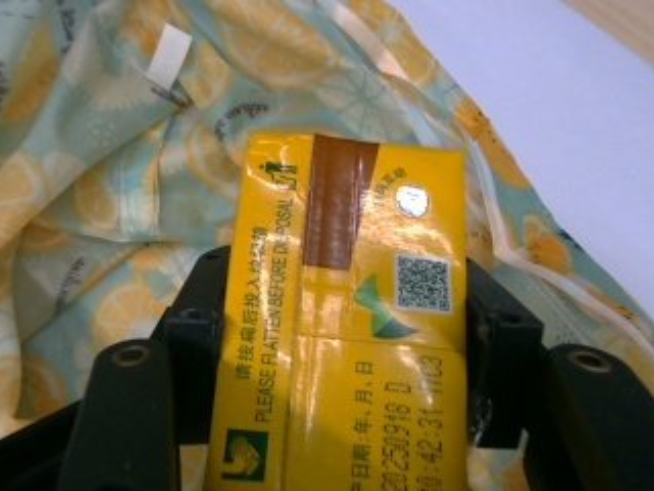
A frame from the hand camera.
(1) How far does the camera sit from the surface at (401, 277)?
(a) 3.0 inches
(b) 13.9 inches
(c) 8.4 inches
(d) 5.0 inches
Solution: (a)
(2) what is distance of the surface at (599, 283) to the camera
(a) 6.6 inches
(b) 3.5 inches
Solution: (a)
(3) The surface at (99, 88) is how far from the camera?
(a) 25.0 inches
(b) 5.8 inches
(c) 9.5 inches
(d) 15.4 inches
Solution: (b)
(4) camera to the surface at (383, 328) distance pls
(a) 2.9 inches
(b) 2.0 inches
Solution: (a)
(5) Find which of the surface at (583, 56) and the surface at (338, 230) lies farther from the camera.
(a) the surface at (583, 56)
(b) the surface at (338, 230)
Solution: (a)
